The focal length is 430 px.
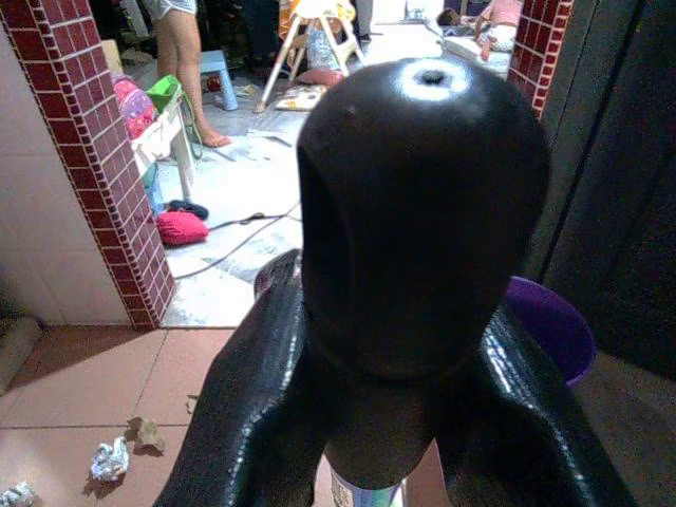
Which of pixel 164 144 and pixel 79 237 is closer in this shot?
pixel 79 237

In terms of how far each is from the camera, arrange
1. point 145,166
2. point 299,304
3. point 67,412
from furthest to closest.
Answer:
1. point 145,166
2. point 67,412
3. point 299,304

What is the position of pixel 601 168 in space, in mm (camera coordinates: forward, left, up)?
(886, -547, 161)

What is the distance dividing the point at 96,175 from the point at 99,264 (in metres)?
0.257

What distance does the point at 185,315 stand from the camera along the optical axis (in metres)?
1.212

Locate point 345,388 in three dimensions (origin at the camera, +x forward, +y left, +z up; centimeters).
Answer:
(6.3, -0.1, -2.1)

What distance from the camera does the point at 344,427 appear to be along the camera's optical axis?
6.9 cm

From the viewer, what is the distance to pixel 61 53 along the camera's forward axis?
2.585 ft

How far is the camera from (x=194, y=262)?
1399 mm

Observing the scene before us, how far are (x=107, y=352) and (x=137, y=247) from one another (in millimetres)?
294

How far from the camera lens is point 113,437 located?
3.033ft

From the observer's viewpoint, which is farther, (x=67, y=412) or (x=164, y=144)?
(x=164, y=144)

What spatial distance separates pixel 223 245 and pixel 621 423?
1208 millimetres

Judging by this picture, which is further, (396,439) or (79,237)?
(79,237)

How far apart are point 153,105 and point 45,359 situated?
78.3cm

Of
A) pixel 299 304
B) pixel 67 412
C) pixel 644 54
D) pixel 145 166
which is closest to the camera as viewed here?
pixel 299 304

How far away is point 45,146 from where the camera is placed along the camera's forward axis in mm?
877

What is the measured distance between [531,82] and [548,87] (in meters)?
0.040

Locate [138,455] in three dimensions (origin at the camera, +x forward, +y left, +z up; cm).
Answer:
(89.1, 41.4, -43.7)

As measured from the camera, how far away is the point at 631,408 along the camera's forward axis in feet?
3.116

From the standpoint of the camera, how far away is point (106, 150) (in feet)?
3.041

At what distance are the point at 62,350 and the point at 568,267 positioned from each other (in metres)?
1.290

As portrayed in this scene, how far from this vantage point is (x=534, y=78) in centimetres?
85.7
